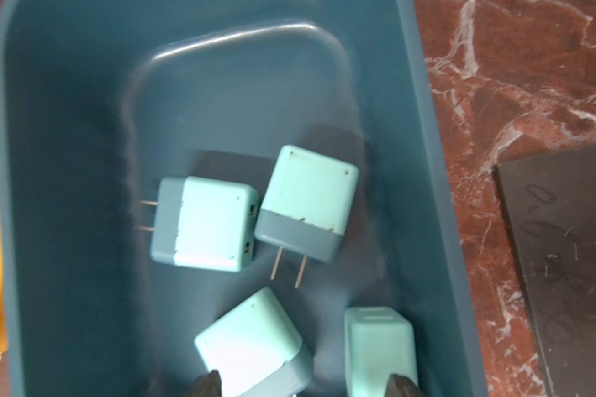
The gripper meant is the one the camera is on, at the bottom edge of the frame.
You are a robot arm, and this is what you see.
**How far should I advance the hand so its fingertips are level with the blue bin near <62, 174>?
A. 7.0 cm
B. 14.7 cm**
A

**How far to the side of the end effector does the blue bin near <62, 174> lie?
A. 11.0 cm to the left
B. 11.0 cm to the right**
A

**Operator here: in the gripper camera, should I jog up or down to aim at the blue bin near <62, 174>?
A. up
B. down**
A

